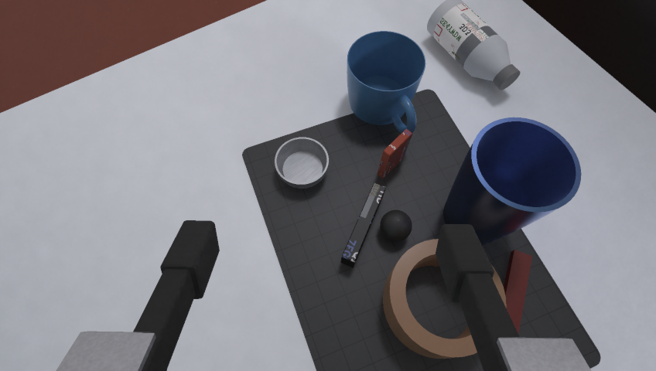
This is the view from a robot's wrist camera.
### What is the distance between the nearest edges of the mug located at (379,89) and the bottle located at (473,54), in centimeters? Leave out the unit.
7

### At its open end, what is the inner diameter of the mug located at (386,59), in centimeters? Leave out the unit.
9

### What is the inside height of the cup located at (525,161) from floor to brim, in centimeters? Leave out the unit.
13

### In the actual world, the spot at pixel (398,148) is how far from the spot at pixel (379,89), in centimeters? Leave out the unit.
13

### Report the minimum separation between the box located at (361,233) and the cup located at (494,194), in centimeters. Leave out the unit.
7

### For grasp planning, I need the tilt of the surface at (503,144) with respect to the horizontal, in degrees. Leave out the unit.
86

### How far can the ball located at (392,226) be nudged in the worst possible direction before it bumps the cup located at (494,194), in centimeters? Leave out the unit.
4

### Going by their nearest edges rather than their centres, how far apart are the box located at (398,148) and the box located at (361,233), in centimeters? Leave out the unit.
2

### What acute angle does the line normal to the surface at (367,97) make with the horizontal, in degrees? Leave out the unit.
3

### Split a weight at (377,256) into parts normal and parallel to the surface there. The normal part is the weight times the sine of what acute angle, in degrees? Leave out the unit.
90

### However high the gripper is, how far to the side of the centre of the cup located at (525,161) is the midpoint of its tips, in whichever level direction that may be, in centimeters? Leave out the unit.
20

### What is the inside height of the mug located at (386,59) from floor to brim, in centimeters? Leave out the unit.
7

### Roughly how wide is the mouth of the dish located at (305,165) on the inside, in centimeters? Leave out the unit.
6

